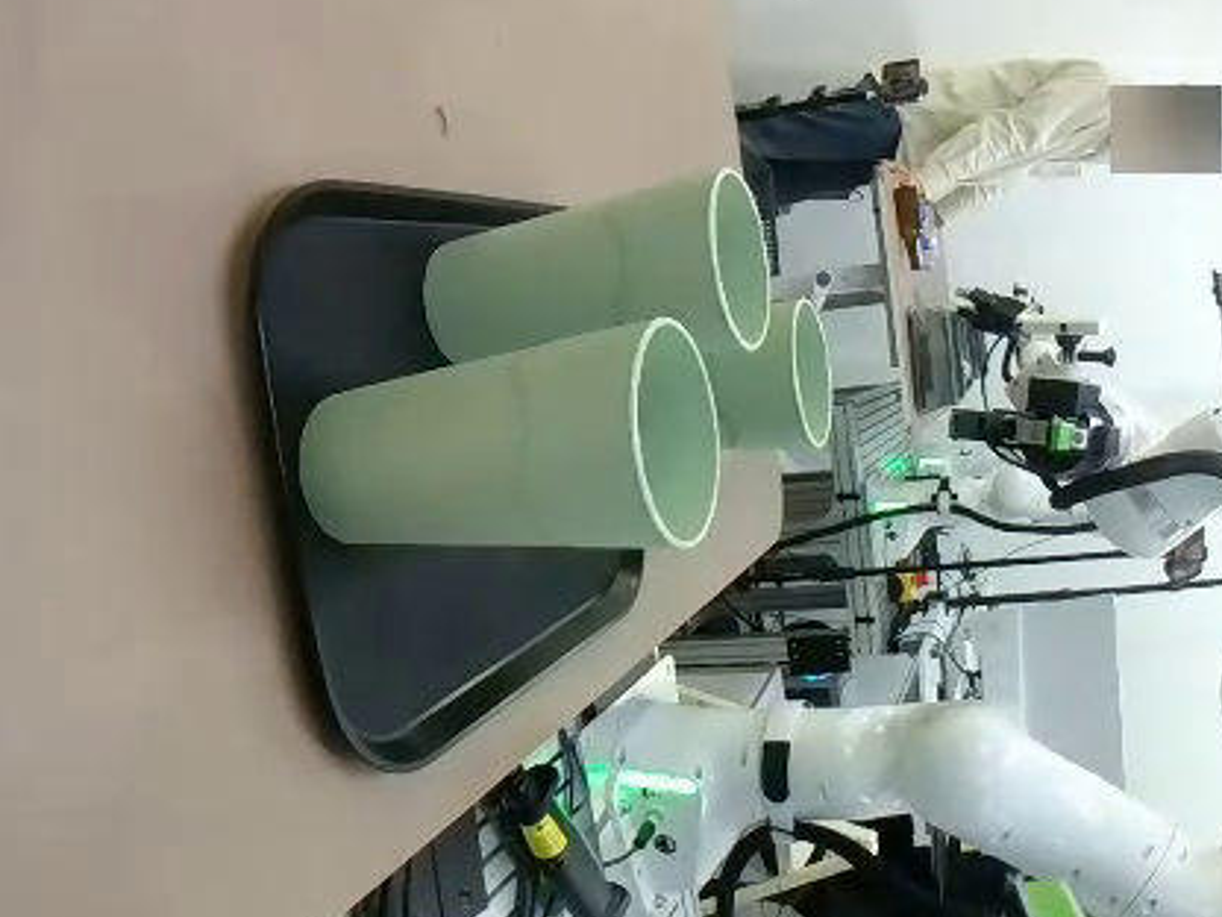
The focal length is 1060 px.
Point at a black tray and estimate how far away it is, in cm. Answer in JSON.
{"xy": [424, 636], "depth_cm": 48.1}
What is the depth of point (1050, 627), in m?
2.611
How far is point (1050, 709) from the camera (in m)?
2.468
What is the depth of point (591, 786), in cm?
94.4
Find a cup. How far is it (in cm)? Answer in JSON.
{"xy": [580, 442], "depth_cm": 36.0}
